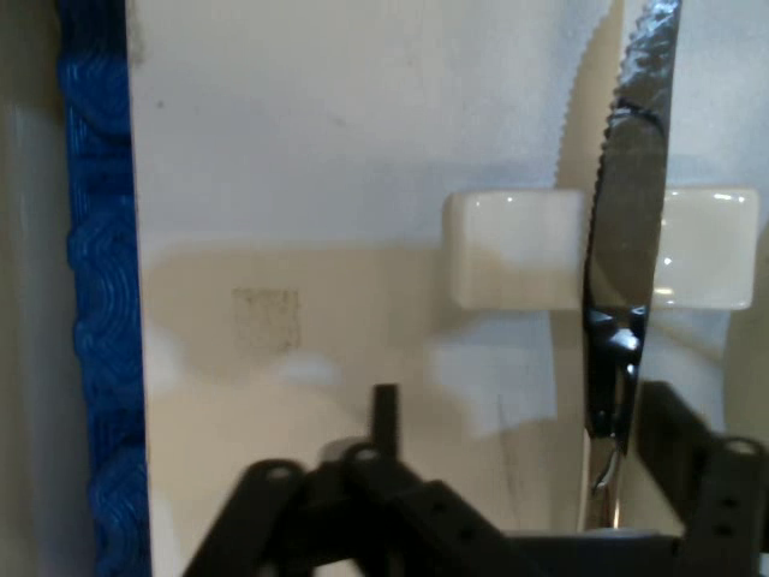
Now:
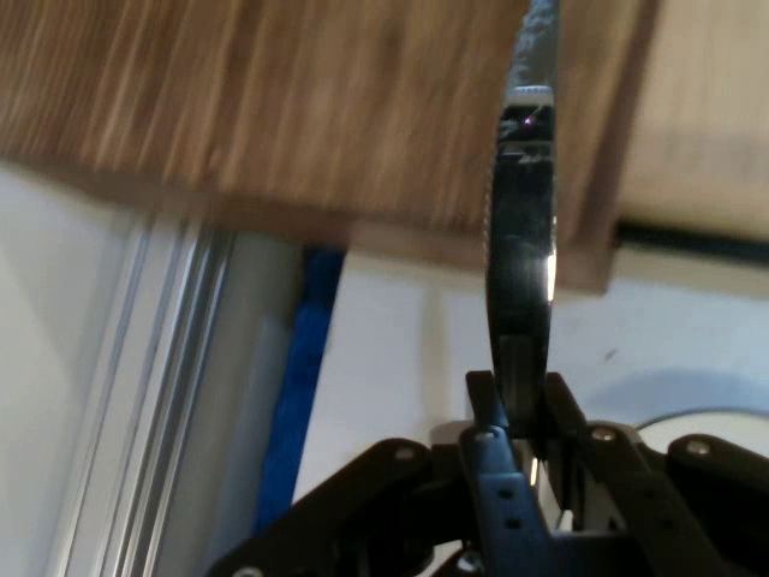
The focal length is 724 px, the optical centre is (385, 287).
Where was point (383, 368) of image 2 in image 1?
[285, 80]
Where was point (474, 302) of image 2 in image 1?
out of view
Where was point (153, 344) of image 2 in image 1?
out of view
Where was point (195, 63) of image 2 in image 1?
out of view
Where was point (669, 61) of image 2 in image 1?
out of view
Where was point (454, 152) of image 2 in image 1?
out of view
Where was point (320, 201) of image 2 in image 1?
out of view
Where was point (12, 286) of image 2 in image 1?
out of view
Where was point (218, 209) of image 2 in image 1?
out of view
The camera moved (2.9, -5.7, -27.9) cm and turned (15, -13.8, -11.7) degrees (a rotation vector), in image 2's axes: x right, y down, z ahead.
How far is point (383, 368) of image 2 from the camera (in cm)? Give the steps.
Match in image 1: (285, 80)
Lens distortion: small
Without the rotation = (285, 80) rotated by (-15, 13.8, 11.7) degrees = (484, 277)
Disparity in x = 484 - 383 = 101 px
Pixels from centre = 484 - 385 = 99 px
Depth = (focal length · move right - pixels from centre · move ahead) / disparity = (724 · 2.9 - 99 · (-27.9)) / 101 = (2099.6 - (-2762.1)) / 101 = 4861.7 / 101 = 48.1 cm
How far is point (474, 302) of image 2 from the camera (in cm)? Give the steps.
Match in image 1: out of view, so can't triangulate
Depth by eye ≈ 47.7 cm
